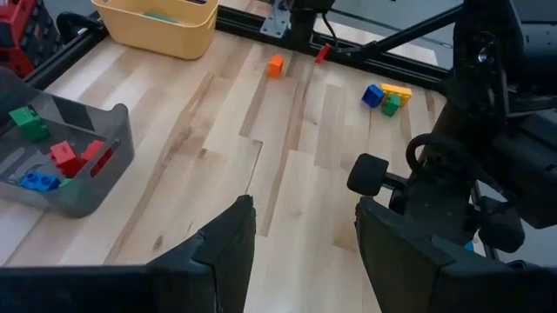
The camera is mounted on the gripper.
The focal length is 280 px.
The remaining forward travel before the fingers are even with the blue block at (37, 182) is 20.9 cm.
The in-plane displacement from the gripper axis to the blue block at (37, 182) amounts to 30.4 cm left and 8.5 cm down.
